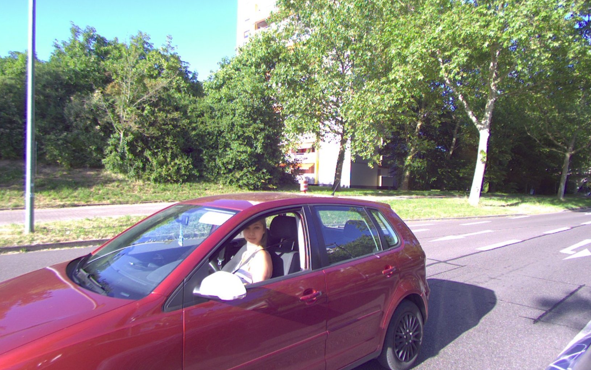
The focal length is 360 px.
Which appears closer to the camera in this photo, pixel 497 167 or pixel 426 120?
pixel 426 120

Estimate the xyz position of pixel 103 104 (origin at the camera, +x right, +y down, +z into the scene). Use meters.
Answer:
(-10.81, -4.34, 19.57)

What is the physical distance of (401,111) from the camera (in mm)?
29732

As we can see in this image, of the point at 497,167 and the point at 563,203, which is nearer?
the point at 563,203

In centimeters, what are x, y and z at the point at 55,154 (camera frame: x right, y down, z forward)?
(-1224, -147, 1753)

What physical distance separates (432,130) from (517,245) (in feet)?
112

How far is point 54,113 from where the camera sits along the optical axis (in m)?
18.5

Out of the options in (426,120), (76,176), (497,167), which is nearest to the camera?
(76,176)

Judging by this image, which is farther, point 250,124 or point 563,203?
point 563,203

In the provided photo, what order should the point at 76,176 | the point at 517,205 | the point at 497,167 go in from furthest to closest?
1. the point at 497,167
2. the point at 517,205
3. the point at 76,176

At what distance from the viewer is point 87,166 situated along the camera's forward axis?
18441 millimetres

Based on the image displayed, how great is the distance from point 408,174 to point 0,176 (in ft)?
106

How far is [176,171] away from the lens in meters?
20.1

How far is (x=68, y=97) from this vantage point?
67.0 feet

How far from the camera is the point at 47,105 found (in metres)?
19.3

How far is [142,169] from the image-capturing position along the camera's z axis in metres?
19.3

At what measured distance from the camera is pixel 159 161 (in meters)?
19.9

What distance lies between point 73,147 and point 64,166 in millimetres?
1058

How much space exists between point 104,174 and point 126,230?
56.9 feet

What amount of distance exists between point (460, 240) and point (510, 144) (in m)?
38.8

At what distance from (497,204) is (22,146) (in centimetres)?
2734

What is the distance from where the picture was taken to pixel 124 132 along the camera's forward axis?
1920cm

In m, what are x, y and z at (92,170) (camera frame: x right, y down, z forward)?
(-10.71, -0.72, 18.30)
